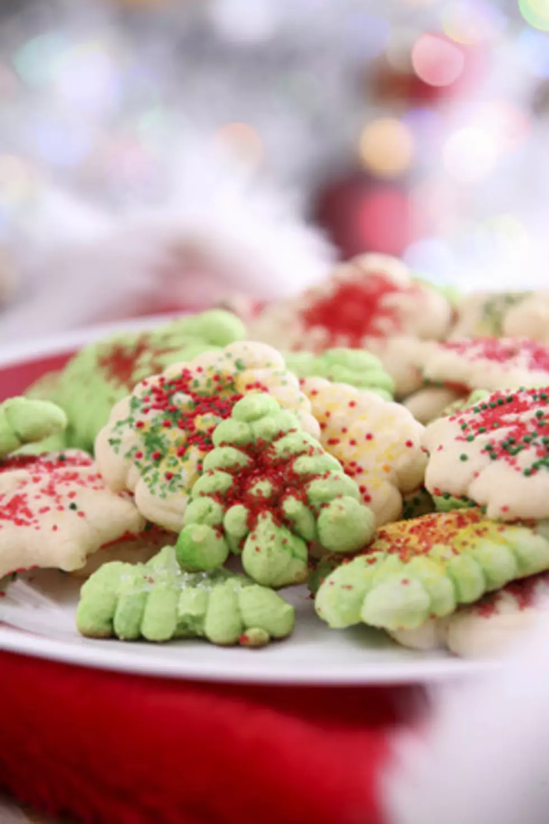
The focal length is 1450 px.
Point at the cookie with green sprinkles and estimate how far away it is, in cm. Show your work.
Location: (187, 424)
Opposite edges: (108, 485), (278, 352)
Apparent size = √((278 - 108)² + (485 - 352)²) = 216 px
Physical size ≈ 4.3 cm
Distance = focal length · physical size / apparent size = 1450 · 4.3 / 216 = 28.9 cm
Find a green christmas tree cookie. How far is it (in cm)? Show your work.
Location: (180, 604)
Opposite edges: (80, 596), (294, 614)
Apparent size = √((294 - 80)² + (614 - 596)²) = 215 px
Physical size ≈ 3.9 cm
Distance = focal length · physical size / apparent size = 1450 · 3.9 / 215 = 26.3 cm
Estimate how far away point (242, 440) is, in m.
0.274
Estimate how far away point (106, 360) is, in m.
0.347
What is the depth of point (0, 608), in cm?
28.2
